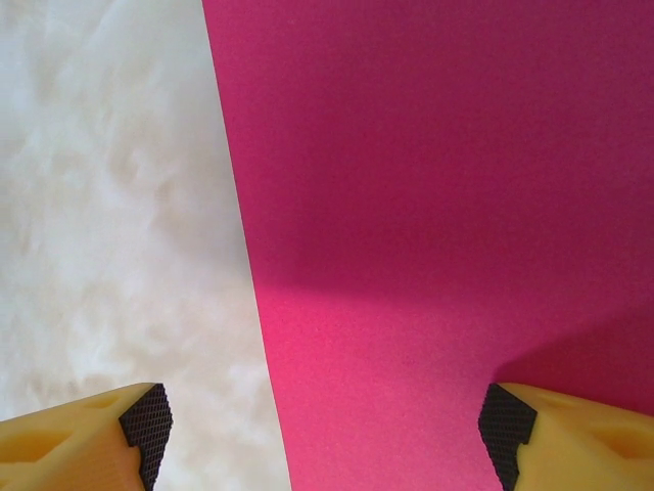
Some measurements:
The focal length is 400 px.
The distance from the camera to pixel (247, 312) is 0.12 m.
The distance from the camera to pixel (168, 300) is 0.14 m.
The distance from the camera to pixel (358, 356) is 0.11 m.
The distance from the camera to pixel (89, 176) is 0.15 m.
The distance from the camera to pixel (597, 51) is 0.07 m.
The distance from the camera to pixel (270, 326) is 0.12 m.
